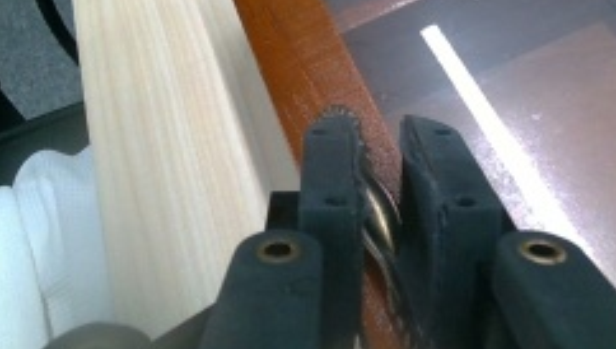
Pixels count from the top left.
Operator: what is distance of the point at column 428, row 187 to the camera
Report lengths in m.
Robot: 0.084 meters
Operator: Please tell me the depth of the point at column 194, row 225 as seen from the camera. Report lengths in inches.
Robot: 7.7 inches
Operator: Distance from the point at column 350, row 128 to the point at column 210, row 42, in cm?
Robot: 13.8 centimeters
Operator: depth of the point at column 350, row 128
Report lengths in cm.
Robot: 10.9 centimeters
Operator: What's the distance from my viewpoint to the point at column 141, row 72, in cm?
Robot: 23.1 centimeters
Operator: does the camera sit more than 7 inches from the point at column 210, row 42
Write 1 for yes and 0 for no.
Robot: 1
